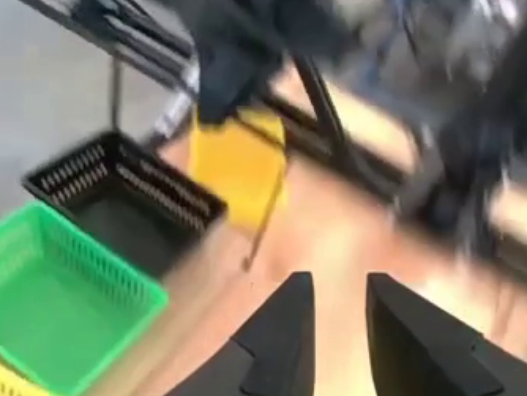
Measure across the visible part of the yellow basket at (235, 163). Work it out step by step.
Actual size: about 12.0 cm
Edges: (188, 167), (284, 171)
Apparent size = sqrt((284 - 188)^2 + (171 - 167)^2) = 96 px
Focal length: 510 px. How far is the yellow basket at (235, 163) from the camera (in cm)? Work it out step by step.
Depth = focal length * actual size / apparent size = 510 * 12.0 / 96 = 63.8 cm
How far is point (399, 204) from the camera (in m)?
0.689
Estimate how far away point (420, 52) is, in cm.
226.4
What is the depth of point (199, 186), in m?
0.501
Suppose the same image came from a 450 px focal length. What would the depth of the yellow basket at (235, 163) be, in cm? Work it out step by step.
Depth = focal length * actual size / apparent size = 450 * 12.0 / 96 = 56.2 cm
